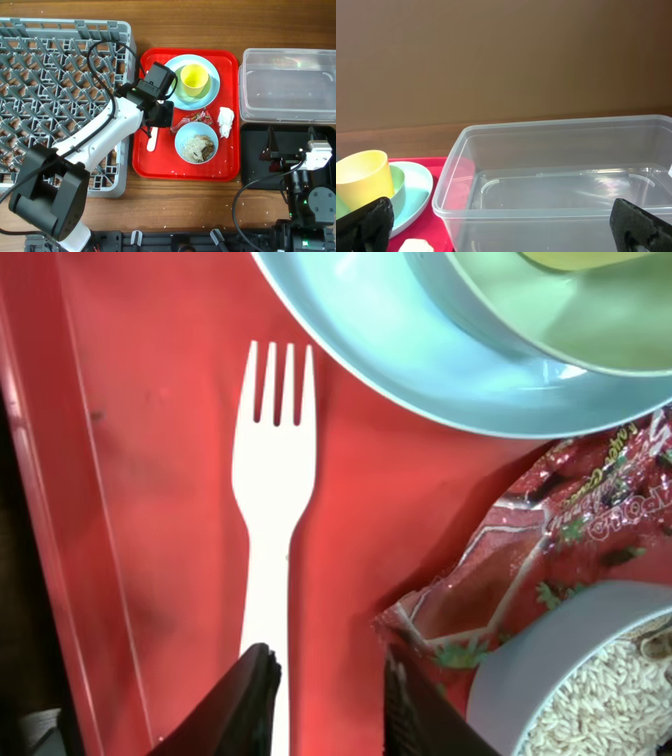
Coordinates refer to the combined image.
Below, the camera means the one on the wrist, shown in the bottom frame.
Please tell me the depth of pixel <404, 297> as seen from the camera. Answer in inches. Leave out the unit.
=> 5.4
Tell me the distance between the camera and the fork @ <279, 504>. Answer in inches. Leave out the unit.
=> 5.8
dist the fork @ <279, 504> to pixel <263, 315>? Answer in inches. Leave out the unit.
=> 2.3
